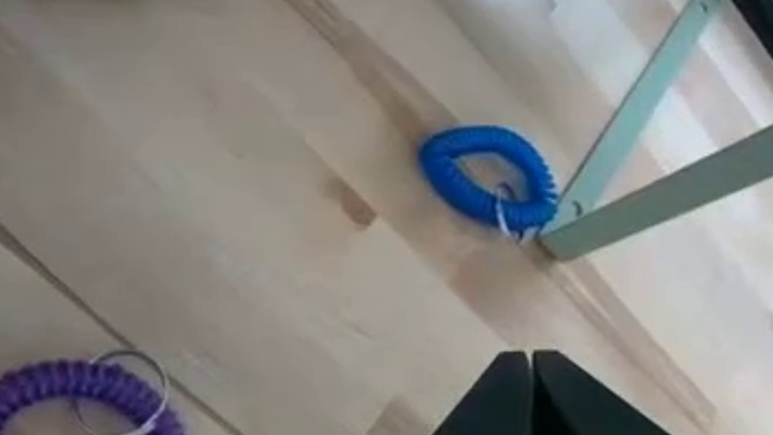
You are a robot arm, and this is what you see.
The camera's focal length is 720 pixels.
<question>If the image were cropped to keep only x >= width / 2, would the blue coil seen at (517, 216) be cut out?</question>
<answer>no</answer>
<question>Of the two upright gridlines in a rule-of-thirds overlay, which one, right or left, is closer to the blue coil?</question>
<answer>right</answer>
